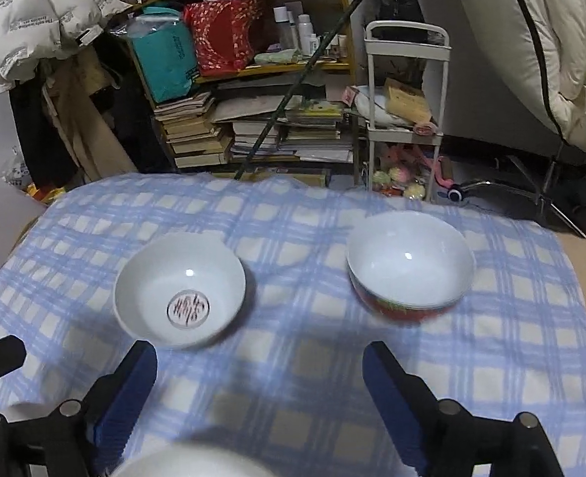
Query: Can you tell how far point (513, 363) is from the camera (meters)? Tell me briefly.
Result: Close to 0.192 m.
Query: What is the Euclidean distance between point (129, 409) and point (516, 283) (meters)? Answer in a sentence.
Result: That's roughly 0.330 m.
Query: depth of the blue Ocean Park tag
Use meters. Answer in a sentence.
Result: I don't see any blue Ocean Park tag in this image.
